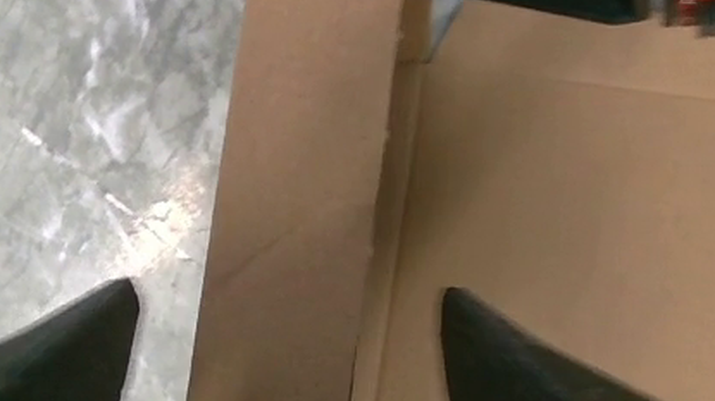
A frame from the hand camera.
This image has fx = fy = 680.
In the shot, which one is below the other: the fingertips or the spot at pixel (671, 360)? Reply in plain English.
In the shot, the spot at pixel (671, 360) is below the fingertips.

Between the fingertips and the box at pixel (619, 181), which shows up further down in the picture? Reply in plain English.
In the picture, the fingertips appear further down.

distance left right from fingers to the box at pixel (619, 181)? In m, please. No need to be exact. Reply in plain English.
0.12 meters right, more or less.

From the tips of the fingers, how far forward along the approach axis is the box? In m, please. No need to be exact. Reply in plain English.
0.09 meters along the approach axis.

